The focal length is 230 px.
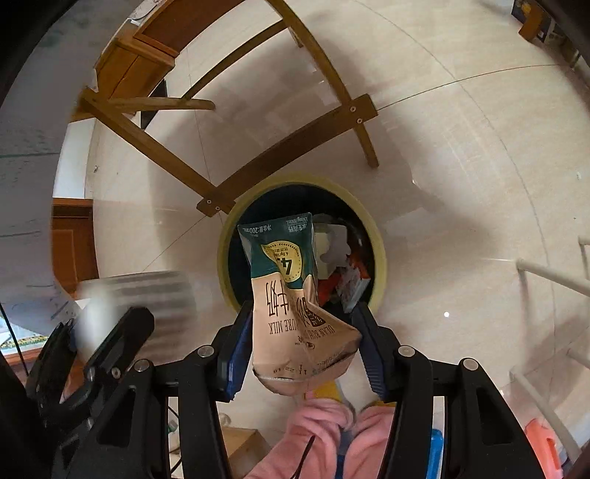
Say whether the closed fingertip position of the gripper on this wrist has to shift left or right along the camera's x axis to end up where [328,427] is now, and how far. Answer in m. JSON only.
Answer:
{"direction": "right", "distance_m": 0.047}

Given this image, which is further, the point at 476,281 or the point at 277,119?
the point at 277,119

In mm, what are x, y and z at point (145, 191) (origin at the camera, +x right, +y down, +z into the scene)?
(-729, -278, 830)

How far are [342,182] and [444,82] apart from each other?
1.343 feet

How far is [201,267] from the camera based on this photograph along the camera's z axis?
69.2cm

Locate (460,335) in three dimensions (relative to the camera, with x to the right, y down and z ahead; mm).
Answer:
(358, 193, 410)

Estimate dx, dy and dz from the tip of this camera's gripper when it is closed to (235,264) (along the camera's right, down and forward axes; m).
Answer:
(-0.105, -0.018, 0.202)

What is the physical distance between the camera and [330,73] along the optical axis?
27.8cm

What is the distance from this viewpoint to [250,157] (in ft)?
1.97

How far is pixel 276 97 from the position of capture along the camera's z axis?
56.4 cm

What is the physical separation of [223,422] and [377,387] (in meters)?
0.98

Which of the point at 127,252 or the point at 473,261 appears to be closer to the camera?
the point at 473,261

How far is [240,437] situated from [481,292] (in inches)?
34.50

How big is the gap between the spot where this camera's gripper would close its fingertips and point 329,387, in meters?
0.48

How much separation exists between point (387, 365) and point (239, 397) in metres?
0.80

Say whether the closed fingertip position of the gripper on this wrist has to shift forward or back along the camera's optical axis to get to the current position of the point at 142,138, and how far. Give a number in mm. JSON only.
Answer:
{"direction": "forward", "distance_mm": 160}

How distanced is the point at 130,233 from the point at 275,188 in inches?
40.60

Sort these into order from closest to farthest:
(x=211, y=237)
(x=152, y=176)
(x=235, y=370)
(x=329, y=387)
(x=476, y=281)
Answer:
(x=235, y=370) → (x=476, y=281) → (x=329, y=387) → (x=211, y=237) → (x=152, y=176)

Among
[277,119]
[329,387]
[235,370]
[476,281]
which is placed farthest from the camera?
[277,119]

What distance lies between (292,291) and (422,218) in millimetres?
436

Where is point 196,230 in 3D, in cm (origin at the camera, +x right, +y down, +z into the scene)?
(-36.2, -7.5, 69.6)

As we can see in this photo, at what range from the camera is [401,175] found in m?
0.45

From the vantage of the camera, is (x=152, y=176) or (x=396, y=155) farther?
(x=152, y=176)

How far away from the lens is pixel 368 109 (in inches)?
13.04

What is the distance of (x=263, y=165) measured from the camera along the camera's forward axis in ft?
1.28

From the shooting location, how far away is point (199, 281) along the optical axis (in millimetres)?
700

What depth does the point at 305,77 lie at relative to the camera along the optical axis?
20.76 inches
